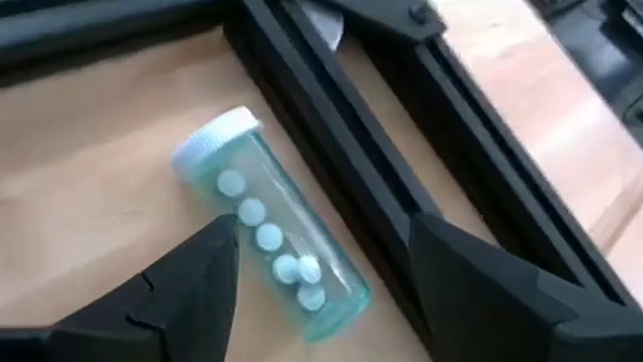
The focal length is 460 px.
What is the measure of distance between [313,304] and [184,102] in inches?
2.87

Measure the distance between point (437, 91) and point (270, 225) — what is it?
8.5 centimetres

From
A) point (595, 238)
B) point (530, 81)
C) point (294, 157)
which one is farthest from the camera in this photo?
point (530, 81)

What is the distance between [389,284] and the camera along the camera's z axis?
0.149 m

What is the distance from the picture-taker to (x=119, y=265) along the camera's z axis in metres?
0.117

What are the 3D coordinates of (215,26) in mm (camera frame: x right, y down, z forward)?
(-37, -54, 154)

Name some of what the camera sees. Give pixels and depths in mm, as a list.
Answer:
- teal bottle [273, 226]: 128 mm
- black frame rail [338, 140]: 139 mm

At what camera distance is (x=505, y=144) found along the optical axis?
0.579ft

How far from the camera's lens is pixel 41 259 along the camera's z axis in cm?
10.8

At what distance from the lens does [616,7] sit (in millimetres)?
1811

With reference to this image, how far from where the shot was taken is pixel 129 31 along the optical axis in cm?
12.8

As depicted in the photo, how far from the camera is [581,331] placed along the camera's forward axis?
2.32 inches

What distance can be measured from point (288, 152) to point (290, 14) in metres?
0.045

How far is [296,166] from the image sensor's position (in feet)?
0.498

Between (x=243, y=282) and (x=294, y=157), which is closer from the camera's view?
(x=243, y=282)

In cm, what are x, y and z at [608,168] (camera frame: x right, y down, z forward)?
(14.1, -0.6, 23.6)

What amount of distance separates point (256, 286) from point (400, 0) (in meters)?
0.117

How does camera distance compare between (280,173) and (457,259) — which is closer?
(457,259)
